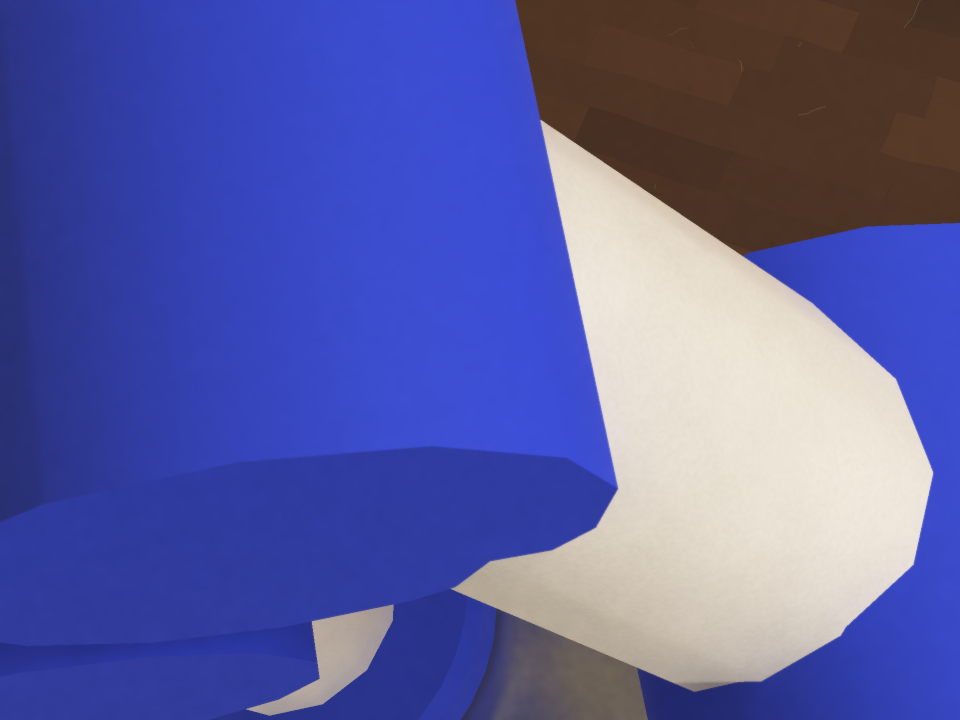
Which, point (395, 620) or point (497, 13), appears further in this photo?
point (395, 620)

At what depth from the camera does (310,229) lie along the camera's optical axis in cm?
16.1

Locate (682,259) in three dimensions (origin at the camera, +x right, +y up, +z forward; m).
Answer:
(0.029, 0.014, 0.219)

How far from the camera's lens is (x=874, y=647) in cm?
23.9

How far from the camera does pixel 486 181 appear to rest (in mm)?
177

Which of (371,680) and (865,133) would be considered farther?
(865,133)

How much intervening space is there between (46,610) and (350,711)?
0.239 m

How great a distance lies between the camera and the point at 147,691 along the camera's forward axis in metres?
0.266

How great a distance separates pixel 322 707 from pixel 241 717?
2.3 centimetres

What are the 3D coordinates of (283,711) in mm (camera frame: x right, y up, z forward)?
(-54, -96, 425)

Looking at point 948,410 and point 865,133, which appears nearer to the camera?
point 948,410

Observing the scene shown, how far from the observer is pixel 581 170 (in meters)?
0.211

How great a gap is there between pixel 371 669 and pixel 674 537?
8.84 inches

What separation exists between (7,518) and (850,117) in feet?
1.277

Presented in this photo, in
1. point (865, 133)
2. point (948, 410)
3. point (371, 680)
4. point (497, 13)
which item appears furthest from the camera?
point (865, 133)

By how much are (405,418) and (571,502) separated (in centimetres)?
4.0

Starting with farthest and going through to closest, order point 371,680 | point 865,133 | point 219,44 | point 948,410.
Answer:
point 865,133
point 371,680
point 948,410
point 219,44

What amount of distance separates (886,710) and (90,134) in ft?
0.484

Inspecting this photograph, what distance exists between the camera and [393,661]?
427mm

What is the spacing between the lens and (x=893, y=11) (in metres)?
0.503

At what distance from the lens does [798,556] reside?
0.230 metres

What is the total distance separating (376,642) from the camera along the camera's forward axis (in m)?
0.424

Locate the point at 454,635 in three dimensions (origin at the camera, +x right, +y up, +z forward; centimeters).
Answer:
(-0.7, -7.6, 42.6)
